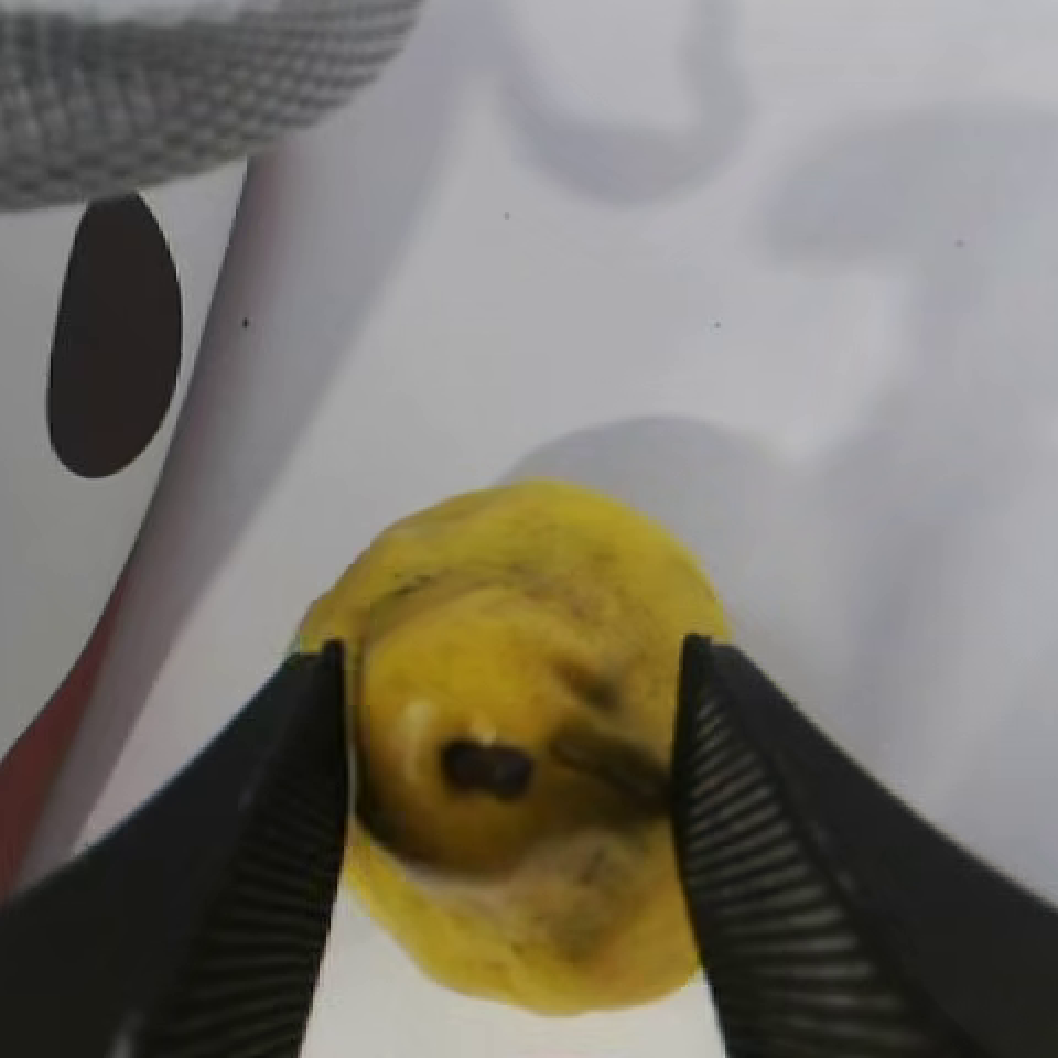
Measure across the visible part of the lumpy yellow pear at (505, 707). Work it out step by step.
Real size ≈ 6.7 cm
Endpoints: (481, 998), (525, 482)
Size in the image = √((525 − 481)² + (998 − 482)²) = 518 px
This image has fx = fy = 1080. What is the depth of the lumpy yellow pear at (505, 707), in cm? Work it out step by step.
Depth = focal length × real size / size in the image = 1080 × 6.7 / 518 = 14.0 cm
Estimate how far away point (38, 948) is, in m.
0.066
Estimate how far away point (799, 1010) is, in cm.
7.9
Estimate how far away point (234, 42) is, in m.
0.084
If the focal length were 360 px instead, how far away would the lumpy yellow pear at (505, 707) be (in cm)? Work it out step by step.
Depth = focal length × real size / size in the image = 360 × 6.7 / 518 = 4.7 cm
